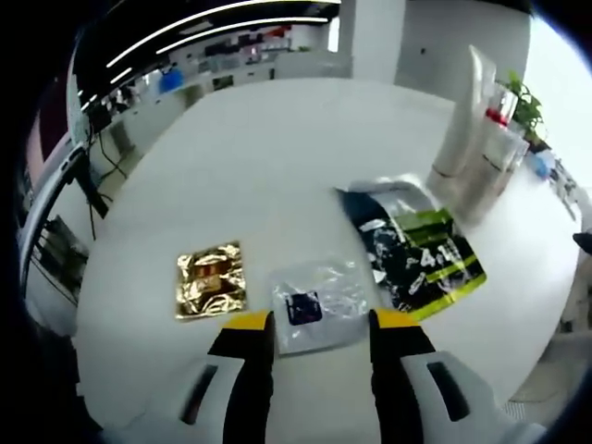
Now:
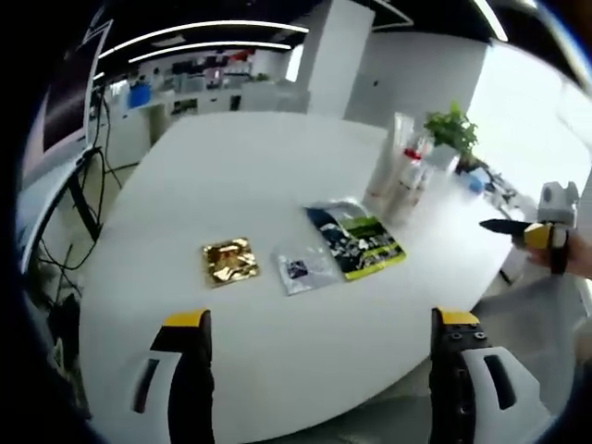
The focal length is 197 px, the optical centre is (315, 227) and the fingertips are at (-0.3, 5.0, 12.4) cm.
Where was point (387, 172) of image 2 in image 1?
[462, 141]
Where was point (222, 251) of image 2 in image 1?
[202, 265]
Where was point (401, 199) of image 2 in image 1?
[487, 185]
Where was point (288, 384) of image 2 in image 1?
out of view
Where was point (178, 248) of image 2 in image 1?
[158, 256]
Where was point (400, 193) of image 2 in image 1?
[487, 176]
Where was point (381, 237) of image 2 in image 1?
[454, 245]
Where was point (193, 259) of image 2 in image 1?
[171, 273]
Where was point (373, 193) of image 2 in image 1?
[442, 172]
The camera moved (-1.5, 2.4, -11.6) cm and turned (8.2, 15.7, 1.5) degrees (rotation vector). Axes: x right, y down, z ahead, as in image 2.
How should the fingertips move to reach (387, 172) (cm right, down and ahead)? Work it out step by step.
Same point in image 1: (462, 141)
Lens distortion: too large to triangulate
Estimated depth ≈ 31.0 cm
Right of the camera ≈ 12.3 cm
Down from the camera ≈ -9.4 cm
Offset = (right, down, depth) - fingertips = (12.3, -9.4, 31.0) - (-0.3, 5.0, 12.4) = (12.6, -14.4, 18.6) cm
Between the fingers? no
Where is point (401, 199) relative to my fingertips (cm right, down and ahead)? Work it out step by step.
Same point in image 1: (487, 185)
Lens distortion: too large to triangulate
Estimated depth ≈ 30.3 cm
Right of the camera ≈ 14.5 cm
Down from the camera ≈ -4.7 cm
Offset = (right, down, depth) - fingertips = (14.5, -4.7, 30.3) - (-0.3, 5.0, 12.4) = (14.8, -9.7, 17.9) cm
Between the fingers? no
